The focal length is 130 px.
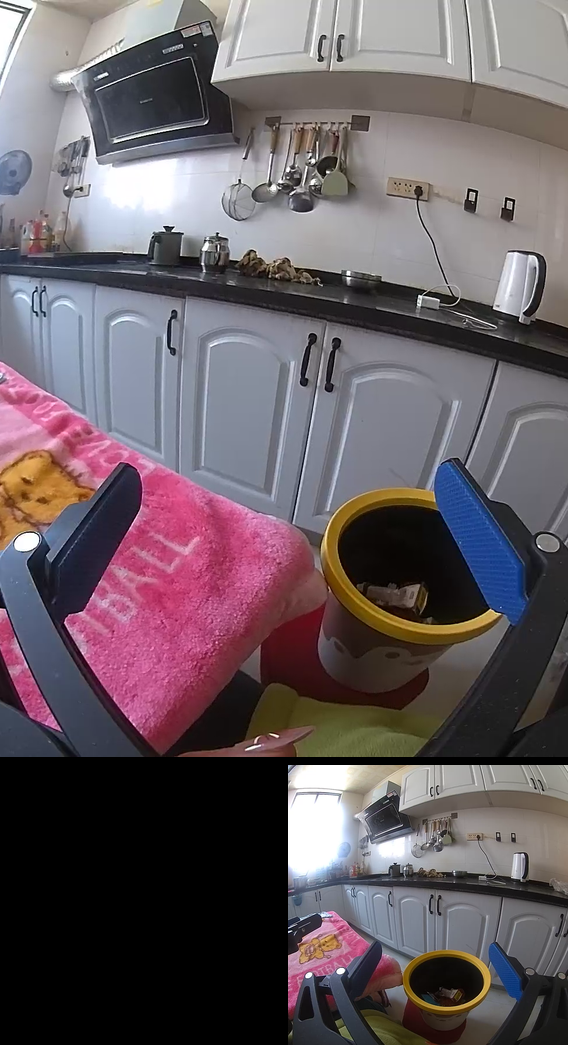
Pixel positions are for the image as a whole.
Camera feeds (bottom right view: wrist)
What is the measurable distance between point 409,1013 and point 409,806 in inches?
63.43

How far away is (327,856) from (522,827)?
2826 mm

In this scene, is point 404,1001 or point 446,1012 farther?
point 404,1001

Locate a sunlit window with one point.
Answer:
(312,829)

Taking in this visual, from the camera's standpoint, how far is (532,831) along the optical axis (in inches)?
29.80

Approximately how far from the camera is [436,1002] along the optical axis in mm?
407

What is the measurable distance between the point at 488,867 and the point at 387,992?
4.299 feet

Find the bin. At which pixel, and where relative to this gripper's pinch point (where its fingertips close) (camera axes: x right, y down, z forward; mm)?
(446,980), offset (68, 286, 369)

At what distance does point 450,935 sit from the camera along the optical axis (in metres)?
0.82

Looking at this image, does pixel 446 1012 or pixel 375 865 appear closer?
pixel 446 1012

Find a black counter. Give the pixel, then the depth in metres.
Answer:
(458,886), 0.703 metres

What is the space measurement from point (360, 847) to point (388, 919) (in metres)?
1.86

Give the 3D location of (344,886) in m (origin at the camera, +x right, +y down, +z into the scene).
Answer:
(-1.227, -0.268, 1.643)

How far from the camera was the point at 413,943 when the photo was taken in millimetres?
1041

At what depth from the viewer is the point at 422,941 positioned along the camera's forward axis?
0.97 meters

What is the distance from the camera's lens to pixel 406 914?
1000 millimetres

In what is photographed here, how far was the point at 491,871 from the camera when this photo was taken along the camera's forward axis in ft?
3.53

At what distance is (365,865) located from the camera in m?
2.17

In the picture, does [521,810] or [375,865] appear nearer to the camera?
[521,810]

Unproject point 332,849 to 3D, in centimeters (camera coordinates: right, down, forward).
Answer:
(-178.0, -102.6, 179.3)
